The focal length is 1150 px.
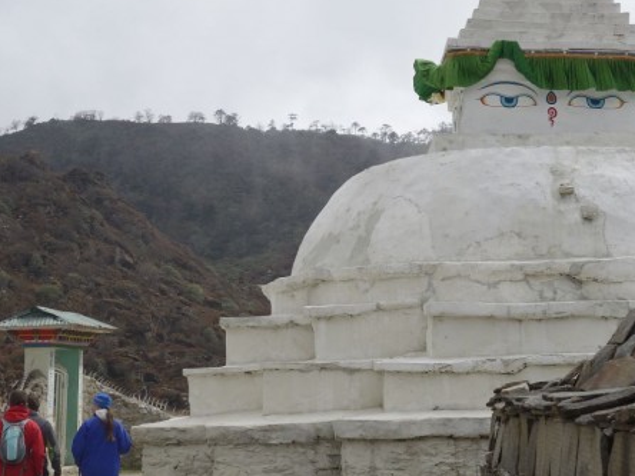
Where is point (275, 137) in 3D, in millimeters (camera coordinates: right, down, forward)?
(-2875, -6824, 77999)

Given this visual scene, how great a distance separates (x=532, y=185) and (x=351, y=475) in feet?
13.2

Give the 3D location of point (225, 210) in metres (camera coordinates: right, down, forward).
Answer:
(-5.31, -1.57, 66.02)

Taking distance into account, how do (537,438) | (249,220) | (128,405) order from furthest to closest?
1. (249,220)
2. (128,405)
3. (537,438)

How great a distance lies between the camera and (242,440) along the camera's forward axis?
11340mm

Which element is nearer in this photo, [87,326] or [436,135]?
[436,135]

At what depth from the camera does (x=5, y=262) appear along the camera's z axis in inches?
1780

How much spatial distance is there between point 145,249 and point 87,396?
29440 millimetres

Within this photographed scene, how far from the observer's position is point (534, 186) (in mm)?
12646

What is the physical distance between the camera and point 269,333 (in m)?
13.6

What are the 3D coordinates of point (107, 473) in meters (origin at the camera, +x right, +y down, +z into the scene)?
(-1.56, 1.75, 8.61)

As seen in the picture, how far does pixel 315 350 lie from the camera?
1319 cm

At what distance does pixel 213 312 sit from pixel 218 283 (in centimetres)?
482

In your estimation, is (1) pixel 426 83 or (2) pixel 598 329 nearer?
(2) pixel 598 329

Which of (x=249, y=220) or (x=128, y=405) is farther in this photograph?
(x=249, y=220)

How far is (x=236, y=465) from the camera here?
11.3 meters

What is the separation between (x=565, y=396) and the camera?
20.9 feet

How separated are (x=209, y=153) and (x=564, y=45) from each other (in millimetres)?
60386

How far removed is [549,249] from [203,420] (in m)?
4.19

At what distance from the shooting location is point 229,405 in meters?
13.4

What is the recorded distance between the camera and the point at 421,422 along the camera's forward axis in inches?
411

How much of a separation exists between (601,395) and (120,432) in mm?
4085

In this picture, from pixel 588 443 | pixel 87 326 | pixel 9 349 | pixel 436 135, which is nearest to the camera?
pixel 588 443
